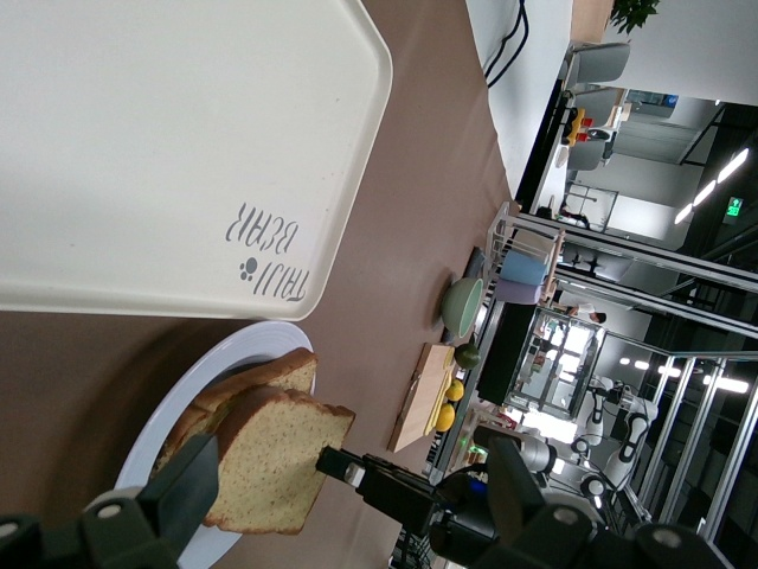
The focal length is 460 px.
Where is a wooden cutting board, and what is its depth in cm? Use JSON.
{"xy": [435, 364], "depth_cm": 102.4}
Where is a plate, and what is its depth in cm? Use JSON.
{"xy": [262, 343], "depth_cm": 35.5}
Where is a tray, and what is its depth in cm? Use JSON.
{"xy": [185, 141], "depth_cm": 26.8}
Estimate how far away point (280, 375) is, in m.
0.37
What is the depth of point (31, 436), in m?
0.24
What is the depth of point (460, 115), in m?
0.69
